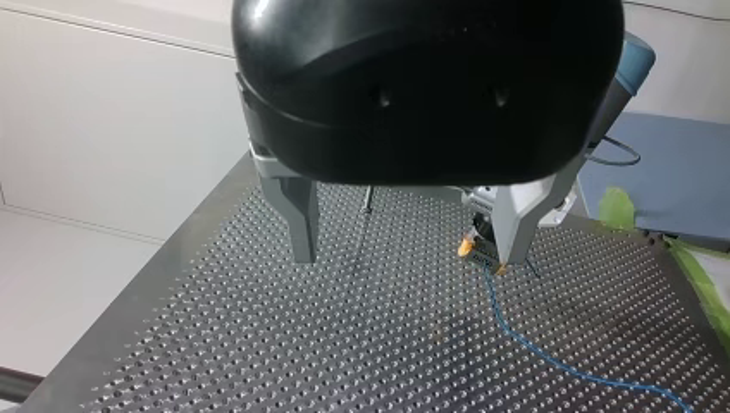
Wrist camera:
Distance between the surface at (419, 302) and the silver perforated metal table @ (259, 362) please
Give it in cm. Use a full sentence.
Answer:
Measured point to point, the surface at (419, 302) and the silver perforated metal table @ (259, 362) are 23.6 centimeters apart.
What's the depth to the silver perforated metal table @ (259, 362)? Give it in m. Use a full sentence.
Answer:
Measured from the camera, the silver perforated metal table @ (259, 362) is 0.568 meters away.
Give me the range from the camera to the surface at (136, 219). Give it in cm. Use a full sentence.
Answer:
Along the camera's viewing axis, the surface at (136, 219) is 174.7 centimeters out.
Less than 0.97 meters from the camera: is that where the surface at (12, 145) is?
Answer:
no
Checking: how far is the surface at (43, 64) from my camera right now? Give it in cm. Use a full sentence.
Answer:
From where the picture was taken, the surface at (43, 64) is about 148.1 centimeters away.
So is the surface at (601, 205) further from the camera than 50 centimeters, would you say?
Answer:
yes
